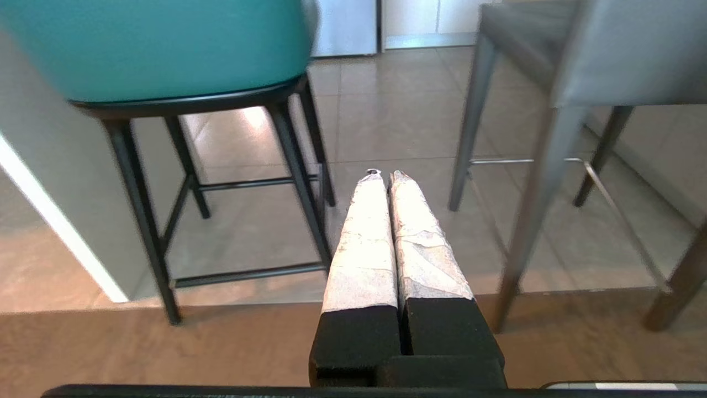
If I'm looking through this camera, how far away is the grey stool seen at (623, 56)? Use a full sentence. Measured from the camera, the grey stool seen at (623, 56) is 0.43m away.
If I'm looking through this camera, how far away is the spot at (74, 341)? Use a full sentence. Measured from the camera, the spot at (74, 341) is 0.84m away.
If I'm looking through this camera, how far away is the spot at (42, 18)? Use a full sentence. Measured from the camera, the spot at (42, 18) is 0.41m away.
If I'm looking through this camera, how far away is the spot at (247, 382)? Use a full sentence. Measured from the camera, the spot at (247, 382) is 0.76m away.
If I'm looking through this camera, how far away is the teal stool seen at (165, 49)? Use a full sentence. Measured from the camera, the teal stool seen at (165, 49) is 0.45m away.
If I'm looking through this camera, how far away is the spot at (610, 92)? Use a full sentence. Measured from the camera, the spot at (610, 92) is 0.46m away.
